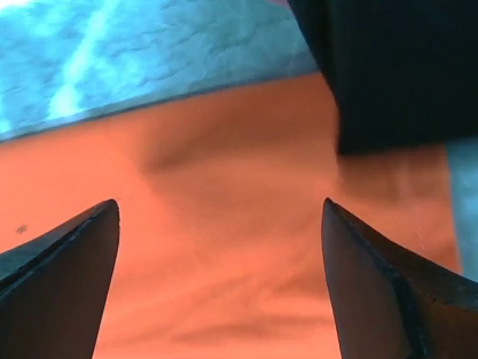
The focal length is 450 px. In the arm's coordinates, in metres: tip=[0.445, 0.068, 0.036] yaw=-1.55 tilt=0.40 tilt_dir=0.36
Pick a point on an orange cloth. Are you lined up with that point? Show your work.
Orange cloth: pixel (218, 341)
Going straight down, the gripper lands at: (227, 180)
Gap right in the image ≈ -0.006 m
Gap up in the image ≈ -0.090 m
Image right, in the arm's axes = (cos(yaw), sin(yaw)) = (cos(-1.55), sin(-1.55)) = (0.021, -1.000)
Image up, in the arm's axes = (-sin(yaw), cos(yaw)) = (1.000, 0.021)
Move = gap right · image right + gap up · image up = -0.006 · (0.021, -1.000) + (-0.090) · (1.000, 0.021) = (-0.090, 0.004) m
New position = tip + move = (0.445, 0.068) + (-0.090, 0.004) = (0.355, 0.072) m
Length of the move = √((-0.090)² + 0.004²) = 0.090 m
Lined up (within 0.02 m)? 0.090 ≥ 0.02, so no
